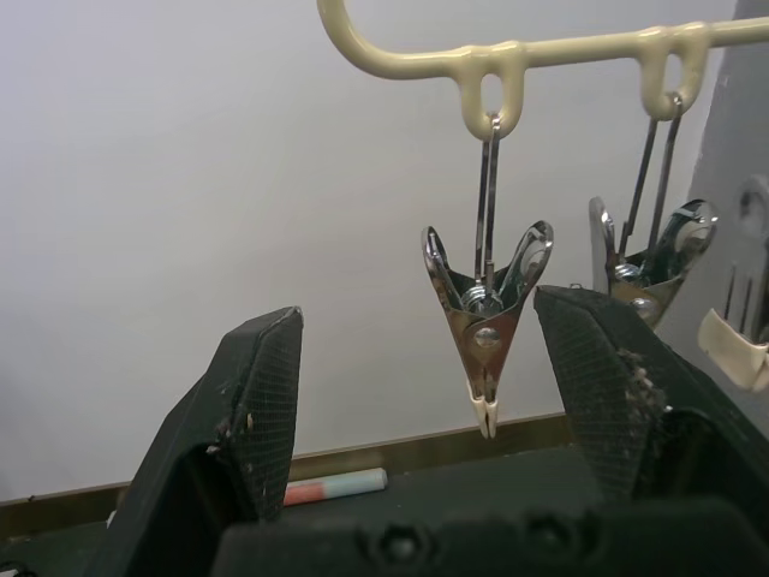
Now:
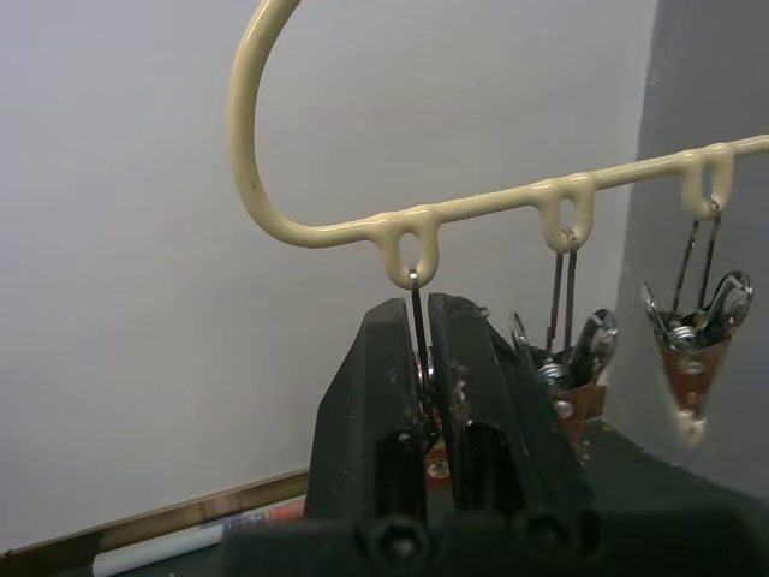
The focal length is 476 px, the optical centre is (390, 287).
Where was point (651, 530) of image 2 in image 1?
on the gripper
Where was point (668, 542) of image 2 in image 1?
on the gripper
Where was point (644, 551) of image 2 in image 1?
on the gripper
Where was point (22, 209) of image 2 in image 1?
[75, 165]
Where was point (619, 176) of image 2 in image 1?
moved
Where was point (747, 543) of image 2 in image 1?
on the gripper
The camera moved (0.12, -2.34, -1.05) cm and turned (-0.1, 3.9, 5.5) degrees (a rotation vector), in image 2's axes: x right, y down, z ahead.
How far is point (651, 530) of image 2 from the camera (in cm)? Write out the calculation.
Match in image 1: it moves with the camera, so can't triangulate
Depth: about 4.7 cm
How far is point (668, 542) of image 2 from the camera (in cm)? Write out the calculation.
Match in image 1: it moves with the camera, so can't triangulate
Depth: about 4.6 cm
